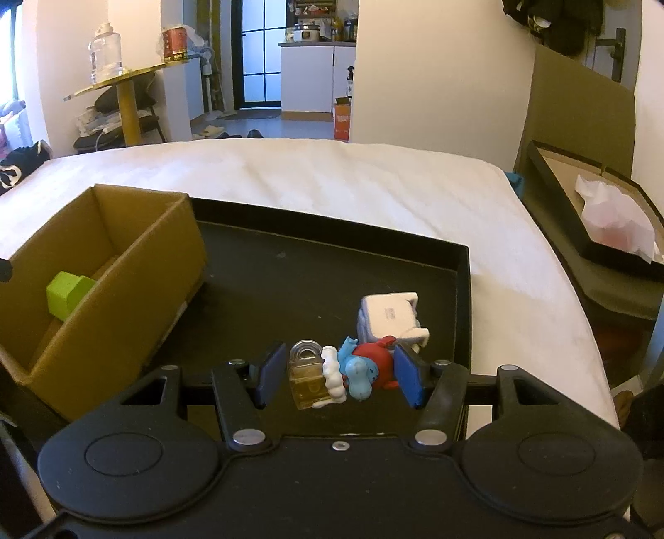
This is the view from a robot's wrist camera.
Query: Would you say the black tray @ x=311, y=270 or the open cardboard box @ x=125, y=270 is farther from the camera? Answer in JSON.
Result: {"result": "black tray"}
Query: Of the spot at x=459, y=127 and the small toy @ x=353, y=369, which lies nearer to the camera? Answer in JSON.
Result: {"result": "small toy @ x=353, y=369"}
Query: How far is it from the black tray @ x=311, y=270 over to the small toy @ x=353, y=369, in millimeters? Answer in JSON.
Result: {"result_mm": 191}
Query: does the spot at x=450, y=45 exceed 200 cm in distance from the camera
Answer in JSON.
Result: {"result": false}
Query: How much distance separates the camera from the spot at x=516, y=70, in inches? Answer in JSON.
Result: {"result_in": 42.9}
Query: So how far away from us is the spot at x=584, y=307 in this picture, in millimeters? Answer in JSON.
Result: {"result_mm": 331}
